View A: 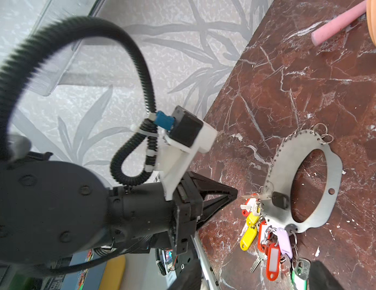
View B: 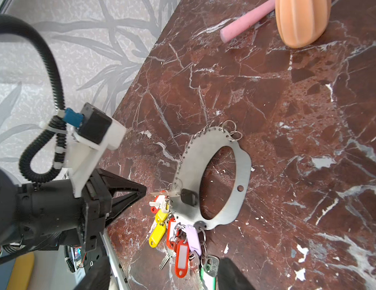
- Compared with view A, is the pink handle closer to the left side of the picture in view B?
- Yes
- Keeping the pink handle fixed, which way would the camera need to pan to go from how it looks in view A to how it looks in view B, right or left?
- Right
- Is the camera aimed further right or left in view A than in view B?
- Left
